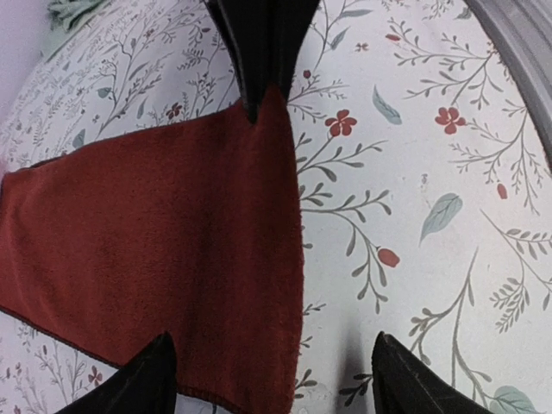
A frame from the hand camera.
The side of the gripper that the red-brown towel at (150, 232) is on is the left.
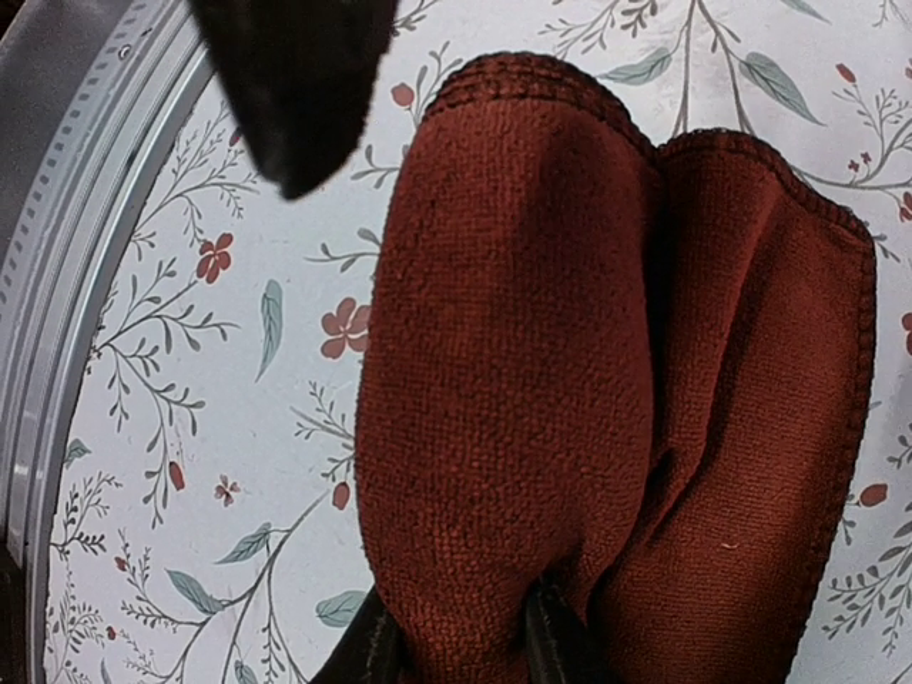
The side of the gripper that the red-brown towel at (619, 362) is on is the right.
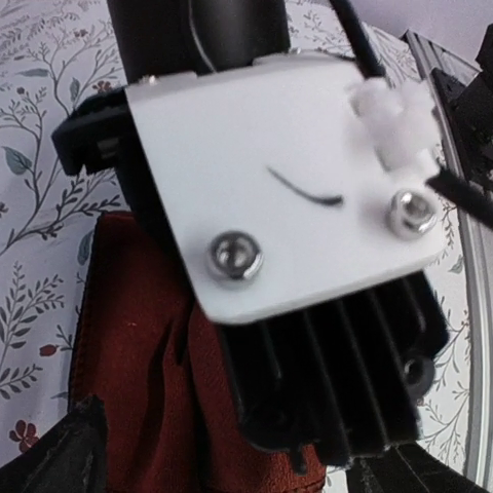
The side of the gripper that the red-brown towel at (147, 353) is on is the left.
